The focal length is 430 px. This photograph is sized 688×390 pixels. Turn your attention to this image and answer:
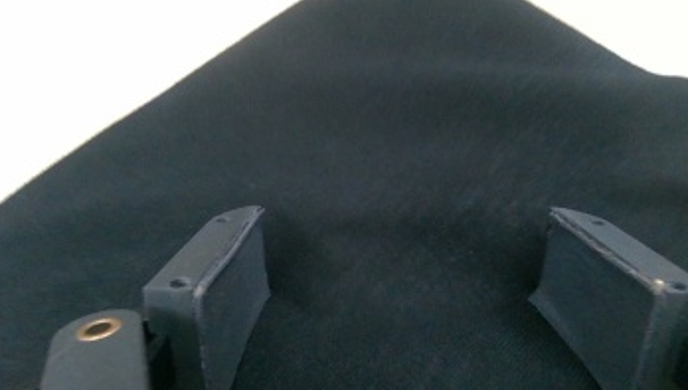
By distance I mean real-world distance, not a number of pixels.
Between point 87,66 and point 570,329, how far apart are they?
0.635 ft

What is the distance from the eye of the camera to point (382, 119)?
0.466 feet

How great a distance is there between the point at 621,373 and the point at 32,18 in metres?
0.246

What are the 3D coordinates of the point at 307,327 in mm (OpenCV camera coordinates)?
(-8, 31, 100)

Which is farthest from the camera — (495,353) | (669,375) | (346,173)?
(346,173)

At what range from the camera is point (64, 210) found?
126mm

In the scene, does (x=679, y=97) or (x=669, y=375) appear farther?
(x=679, y=97)

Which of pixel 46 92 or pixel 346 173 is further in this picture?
pixel 46 92

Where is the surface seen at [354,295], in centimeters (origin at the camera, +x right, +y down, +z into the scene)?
(0.3, 2.5, 10.5)

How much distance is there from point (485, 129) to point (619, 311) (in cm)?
7.3

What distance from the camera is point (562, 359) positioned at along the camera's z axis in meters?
0.089

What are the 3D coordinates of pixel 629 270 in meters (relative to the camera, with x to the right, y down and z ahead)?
(0.051, 0.013, 0.073)

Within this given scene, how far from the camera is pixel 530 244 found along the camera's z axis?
109 millimetres

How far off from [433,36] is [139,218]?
120 millimetres

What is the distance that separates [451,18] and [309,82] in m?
0.061

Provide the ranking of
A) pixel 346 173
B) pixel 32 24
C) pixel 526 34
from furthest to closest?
1. pixel 32 24
2. pixel 526 34
3. pixel 346 173

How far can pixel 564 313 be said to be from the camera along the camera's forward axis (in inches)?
3.59

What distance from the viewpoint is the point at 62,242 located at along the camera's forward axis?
0.120 meters

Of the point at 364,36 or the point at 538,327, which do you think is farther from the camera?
the point at 364,36

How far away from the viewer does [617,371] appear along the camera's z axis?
0.250ft

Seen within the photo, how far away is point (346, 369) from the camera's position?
0.093 metres

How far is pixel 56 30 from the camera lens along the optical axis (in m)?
0.190

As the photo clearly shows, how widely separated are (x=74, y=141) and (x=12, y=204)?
0.038 meters
